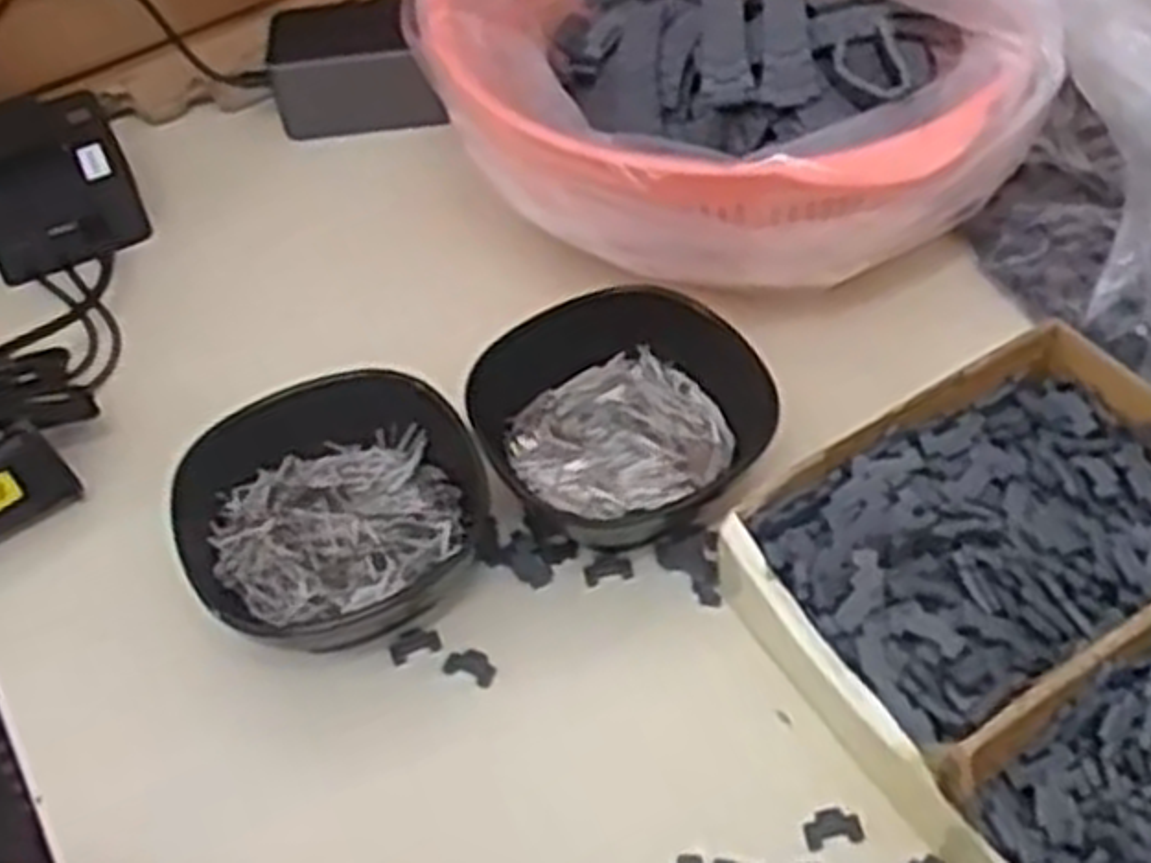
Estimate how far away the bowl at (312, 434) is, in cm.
51.0
